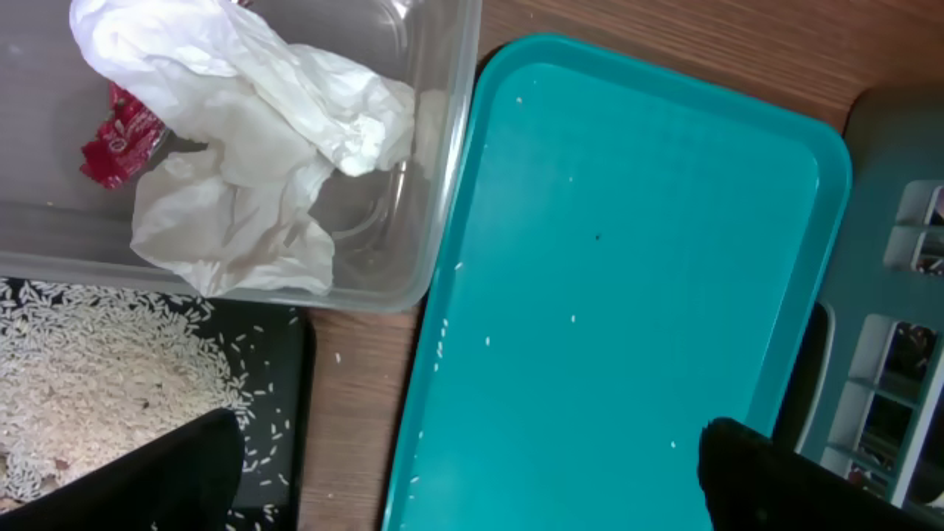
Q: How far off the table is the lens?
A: The camera is at 12 inches.
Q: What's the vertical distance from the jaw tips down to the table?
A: I'd estimate 9 inches.
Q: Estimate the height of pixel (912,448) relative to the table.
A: It's 4 inches up.
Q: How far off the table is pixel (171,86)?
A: Its height is 2 inches.
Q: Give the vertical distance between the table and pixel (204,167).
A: Its height is 3 inches.
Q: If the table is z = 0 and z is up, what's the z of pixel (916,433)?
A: Its height is 4 inches.
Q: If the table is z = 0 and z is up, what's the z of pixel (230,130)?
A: It's 2 inches up.
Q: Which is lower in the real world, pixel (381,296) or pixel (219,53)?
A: It's pixel (219,53).
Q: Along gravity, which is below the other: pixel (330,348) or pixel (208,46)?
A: Pixel (330,348) is lower.
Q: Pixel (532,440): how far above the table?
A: It's 0 inches up.
